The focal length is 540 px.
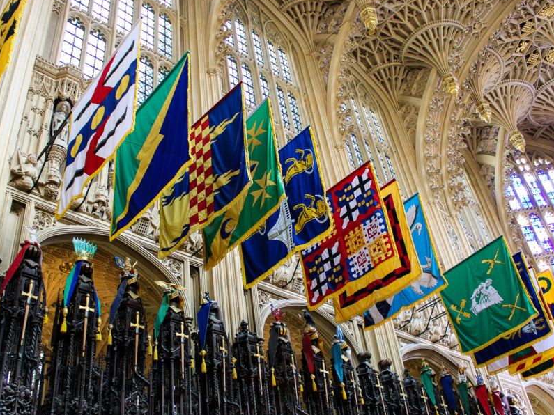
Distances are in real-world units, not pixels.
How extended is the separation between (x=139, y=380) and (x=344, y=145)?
41.7ft

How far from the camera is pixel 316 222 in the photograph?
9175mm

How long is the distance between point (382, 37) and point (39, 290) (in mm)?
21051

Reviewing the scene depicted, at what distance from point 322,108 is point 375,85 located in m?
6.99

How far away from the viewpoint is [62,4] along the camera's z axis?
13263 mm

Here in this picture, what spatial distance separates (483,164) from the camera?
3030cm

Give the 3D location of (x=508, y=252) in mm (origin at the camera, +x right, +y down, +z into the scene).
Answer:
(5470, 1068, 13032)

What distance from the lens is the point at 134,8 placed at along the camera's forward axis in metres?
15.7

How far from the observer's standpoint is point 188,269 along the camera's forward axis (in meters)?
10.5

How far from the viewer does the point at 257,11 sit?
70.9 feet

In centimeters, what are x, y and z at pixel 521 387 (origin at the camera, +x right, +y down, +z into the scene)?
(828, 611, 1859)

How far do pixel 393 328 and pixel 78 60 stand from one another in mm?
10326

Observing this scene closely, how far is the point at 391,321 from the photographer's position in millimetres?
14655

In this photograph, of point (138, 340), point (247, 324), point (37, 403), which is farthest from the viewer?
point (247, 324)

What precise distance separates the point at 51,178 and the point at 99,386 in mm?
4122

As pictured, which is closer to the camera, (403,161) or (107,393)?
(107,393)

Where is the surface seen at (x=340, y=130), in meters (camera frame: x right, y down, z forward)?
(2.21, -2.69, 19.07)

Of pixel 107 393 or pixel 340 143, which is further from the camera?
pixel 340 143

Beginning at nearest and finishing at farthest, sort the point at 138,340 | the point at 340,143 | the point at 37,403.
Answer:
the point at 37,403 < the point at 138,340 < the point at 340,143

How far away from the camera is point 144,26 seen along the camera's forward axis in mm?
15762

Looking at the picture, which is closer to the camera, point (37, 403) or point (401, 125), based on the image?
point (37, 403)

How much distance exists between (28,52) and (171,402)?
7.76 metres

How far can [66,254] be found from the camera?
31.8 feet
